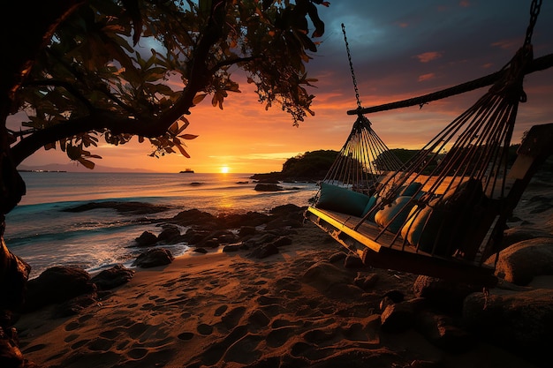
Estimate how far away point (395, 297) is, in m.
2.479
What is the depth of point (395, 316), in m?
2.033
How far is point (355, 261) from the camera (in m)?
3.461
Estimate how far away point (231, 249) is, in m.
5.145
